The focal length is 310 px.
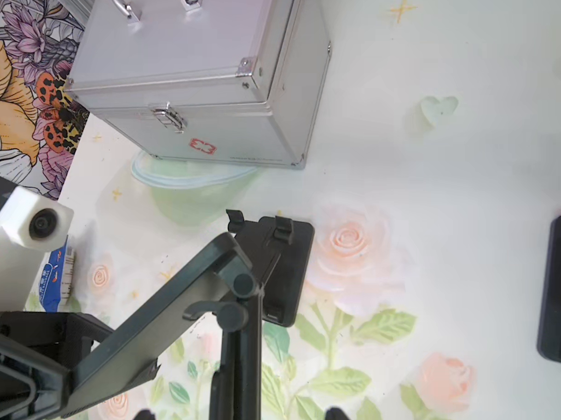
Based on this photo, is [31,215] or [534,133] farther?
[534,133]

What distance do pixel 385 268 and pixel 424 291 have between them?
39mm

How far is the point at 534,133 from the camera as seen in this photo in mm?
336

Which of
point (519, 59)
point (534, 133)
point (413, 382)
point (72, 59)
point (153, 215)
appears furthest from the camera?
point (72, 59)

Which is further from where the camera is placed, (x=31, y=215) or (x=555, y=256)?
(x=555, y=256)

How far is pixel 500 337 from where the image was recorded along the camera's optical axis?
29.0 centimetres

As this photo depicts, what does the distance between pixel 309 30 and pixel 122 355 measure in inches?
13.19

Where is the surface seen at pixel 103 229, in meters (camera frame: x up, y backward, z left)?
(-0.032, -0.482, 0.298)

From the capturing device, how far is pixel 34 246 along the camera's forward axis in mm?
172

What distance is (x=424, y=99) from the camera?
0.377 meters

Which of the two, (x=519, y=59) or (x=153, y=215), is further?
(x=153, y=215)

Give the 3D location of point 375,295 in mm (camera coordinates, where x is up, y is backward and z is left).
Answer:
(-84, -328, -96)

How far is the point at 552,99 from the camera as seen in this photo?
1.116 ft

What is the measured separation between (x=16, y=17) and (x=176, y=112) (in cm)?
43.0

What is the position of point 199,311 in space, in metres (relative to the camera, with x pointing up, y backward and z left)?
(-0.046, -0.141, 0.040)

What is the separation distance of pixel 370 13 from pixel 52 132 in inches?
22.59

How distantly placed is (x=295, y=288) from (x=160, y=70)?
25.2 cm

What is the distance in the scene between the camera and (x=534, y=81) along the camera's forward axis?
35.0cm

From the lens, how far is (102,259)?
1.524 ft

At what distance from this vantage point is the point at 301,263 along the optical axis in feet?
1.170

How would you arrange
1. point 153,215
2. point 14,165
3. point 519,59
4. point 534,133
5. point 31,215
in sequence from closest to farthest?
point 31,215 → point 534,133 → point 519,59 → point 153,215 → point 14,165

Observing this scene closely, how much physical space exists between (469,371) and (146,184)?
1.509 ft

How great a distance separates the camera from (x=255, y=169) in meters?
0.419
